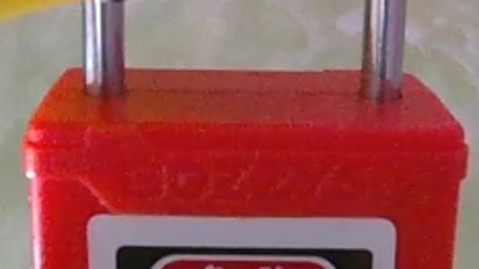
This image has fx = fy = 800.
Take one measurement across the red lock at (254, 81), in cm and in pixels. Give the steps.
Actual size ≈ 3.6 cm
Opposite edges: (60, 81), (418, 81)
Size in pixels = 418 − 60 = 358 px
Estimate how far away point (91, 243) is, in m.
0.070
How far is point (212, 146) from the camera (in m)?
0.069
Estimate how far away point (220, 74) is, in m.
0.085
